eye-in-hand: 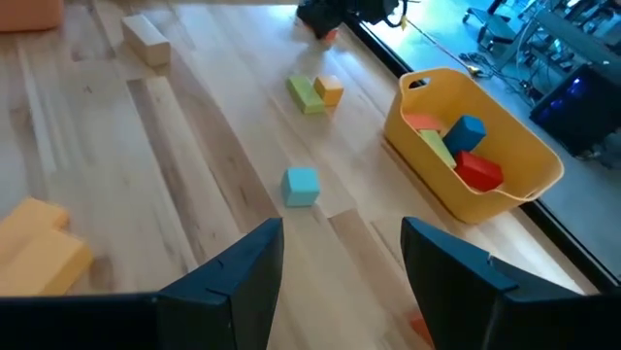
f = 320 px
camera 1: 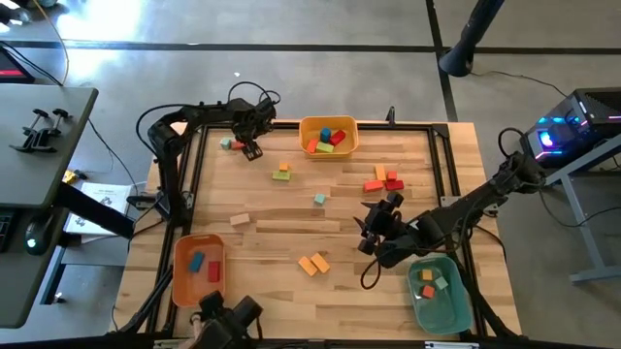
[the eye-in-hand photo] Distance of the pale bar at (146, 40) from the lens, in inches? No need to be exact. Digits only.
14
